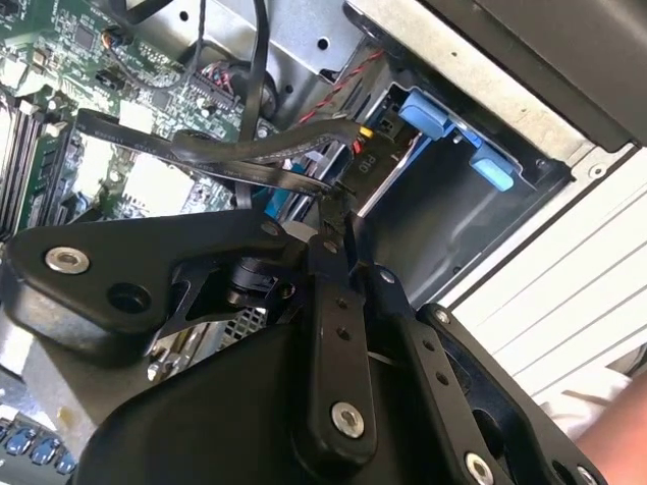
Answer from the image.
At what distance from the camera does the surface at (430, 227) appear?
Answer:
Its depth is about 8.5 in.
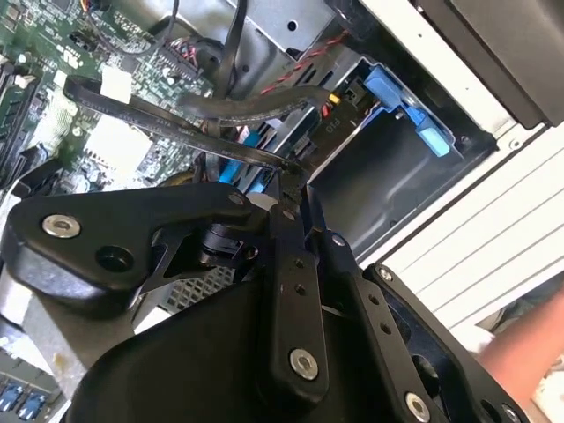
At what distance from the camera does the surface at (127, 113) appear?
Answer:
Its depth is about 5.4 in.
